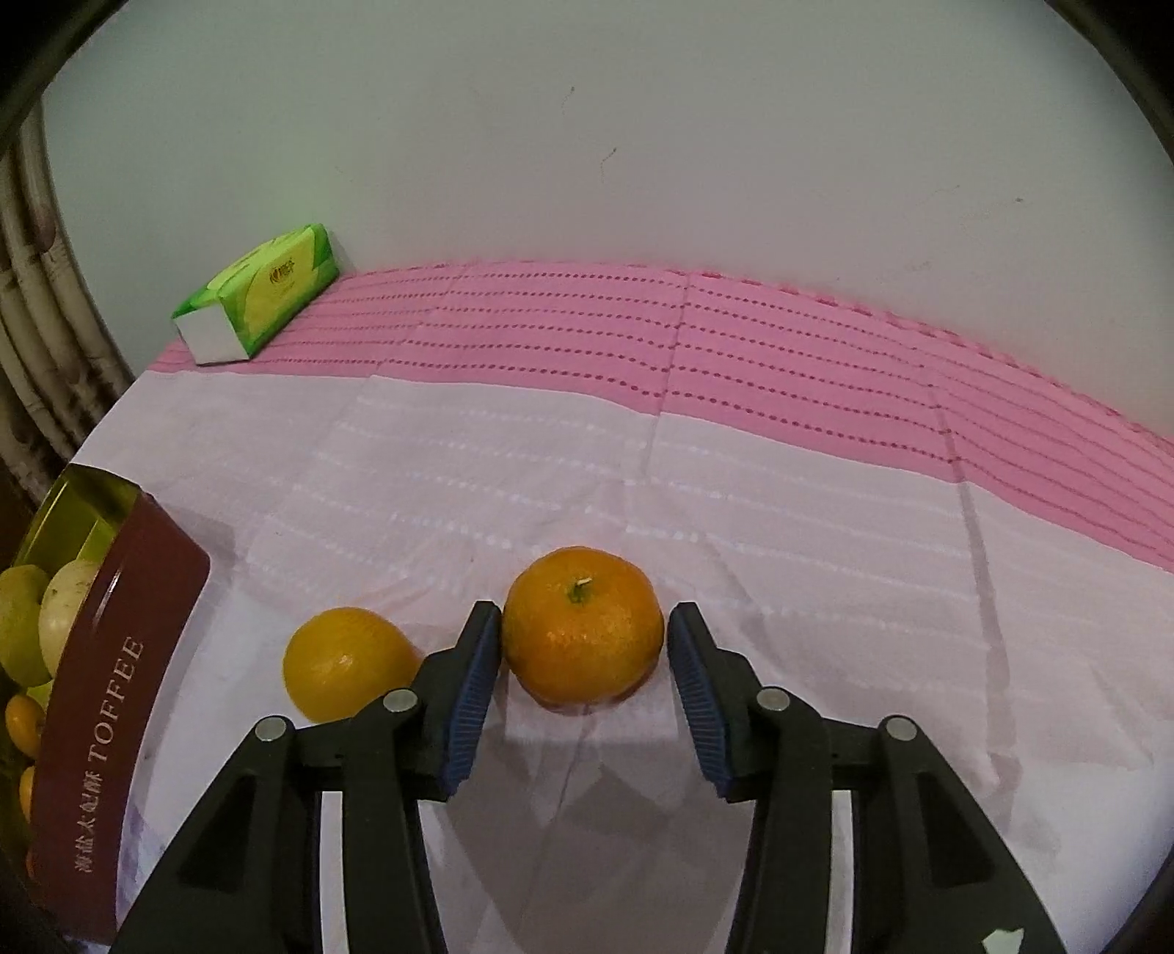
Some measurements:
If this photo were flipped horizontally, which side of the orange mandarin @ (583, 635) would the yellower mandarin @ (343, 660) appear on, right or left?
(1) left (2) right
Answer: (2)
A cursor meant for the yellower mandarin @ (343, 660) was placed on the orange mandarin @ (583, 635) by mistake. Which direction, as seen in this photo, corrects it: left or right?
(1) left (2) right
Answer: (1)
